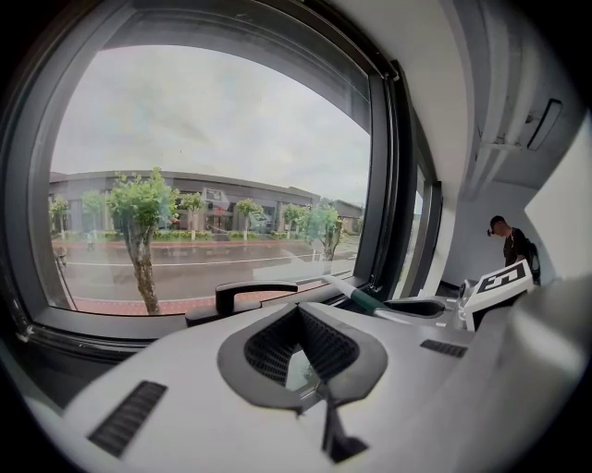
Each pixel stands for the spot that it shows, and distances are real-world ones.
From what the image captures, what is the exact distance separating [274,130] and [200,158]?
5.85 inches

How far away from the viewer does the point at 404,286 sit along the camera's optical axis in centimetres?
151.7

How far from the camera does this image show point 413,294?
57.55 inches

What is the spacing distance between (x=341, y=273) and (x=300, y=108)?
0.448 metres

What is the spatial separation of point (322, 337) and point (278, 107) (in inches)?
14.17

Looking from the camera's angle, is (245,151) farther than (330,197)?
No

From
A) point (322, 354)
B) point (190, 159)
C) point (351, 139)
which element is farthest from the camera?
point (351, 139)

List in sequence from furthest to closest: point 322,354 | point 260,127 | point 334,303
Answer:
point 334,303
point 260,127
point 322,354

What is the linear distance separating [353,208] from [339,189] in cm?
7.7

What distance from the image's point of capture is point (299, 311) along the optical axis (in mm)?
96

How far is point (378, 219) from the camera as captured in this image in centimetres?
36.1

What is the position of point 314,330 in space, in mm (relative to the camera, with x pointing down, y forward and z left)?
(62, 80, -12)

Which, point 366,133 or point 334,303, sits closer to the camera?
point 334,303

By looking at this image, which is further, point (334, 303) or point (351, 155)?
point (351, 155)

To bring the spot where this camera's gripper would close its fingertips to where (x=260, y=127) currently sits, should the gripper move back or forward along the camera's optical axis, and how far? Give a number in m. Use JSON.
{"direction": "forward", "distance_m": 0.110}

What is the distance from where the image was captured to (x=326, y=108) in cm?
27.3

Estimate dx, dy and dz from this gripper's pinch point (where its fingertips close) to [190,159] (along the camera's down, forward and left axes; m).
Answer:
(-0.178, 0.067, 0.181)

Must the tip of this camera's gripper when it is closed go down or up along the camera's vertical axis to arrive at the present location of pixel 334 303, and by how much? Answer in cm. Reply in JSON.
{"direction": "down", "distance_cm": 9.2}

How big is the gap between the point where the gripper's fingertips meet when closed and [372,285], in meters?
0.354

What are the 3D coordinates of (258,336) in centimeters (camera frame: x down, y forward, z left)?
(5.4, 6.3, 2.0)

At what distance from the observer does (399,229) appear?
0.343m

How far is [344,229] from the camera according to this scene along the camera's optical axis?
385 millimetres

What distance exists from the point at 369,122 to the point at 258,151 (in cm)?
39.6

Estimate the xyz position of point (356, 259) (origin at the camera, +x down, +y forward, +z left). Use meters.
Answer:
(0.076, 0.424, -0.193)

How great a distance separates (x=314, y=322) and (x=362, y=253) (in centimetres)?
38.0

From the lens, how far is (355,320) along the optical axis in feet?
0.239

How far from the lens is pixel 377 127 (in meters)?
0.330
